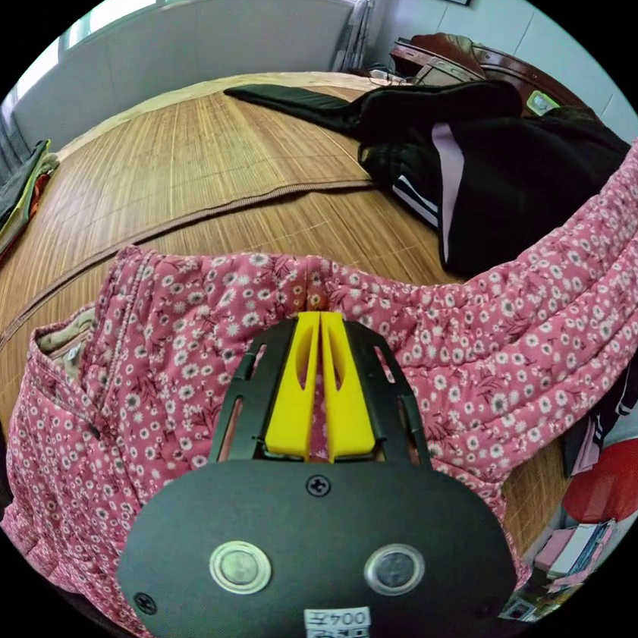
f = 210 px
- range the spot at (369, 391) to the spot at (410, 487) (centimetres): 3.8
- the spot at (369, 391) depth (from camera) (centimetres): 7.7
- the spot at (470, 237) distance from the spot at (474, 222) (centimetres): 2.1
- the spot at (410, 487) distance from viewpoint (centimetres): 4.4
- point-to-point distance the spot at (488, 246)–the spot at (180, 365) (centimetres): 32.9
